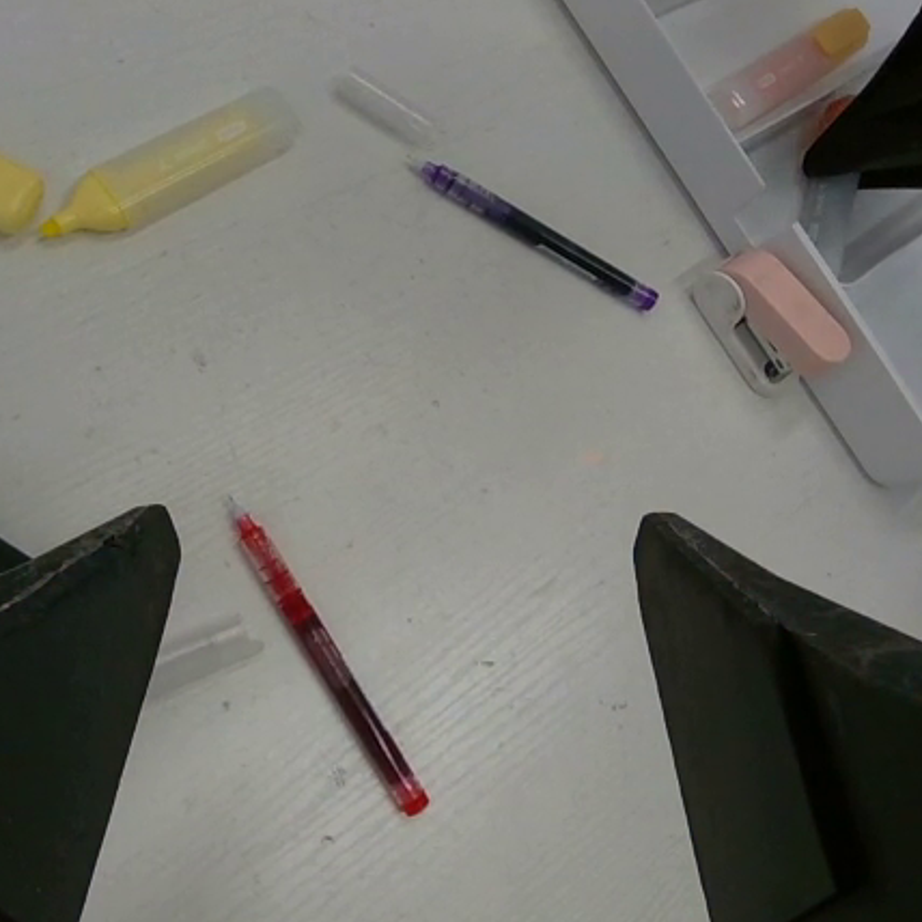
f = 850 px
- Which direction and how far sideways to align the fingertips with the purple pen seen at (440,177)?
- right by 0.007 meters
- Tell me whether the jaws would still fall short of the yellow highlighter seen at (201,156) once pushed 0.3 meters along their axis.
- no
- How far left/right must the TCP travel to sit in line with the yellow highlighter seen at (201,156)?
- left by 0.081 meters
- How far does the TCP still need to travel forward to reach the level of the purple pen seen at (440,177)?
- 0.219 meters
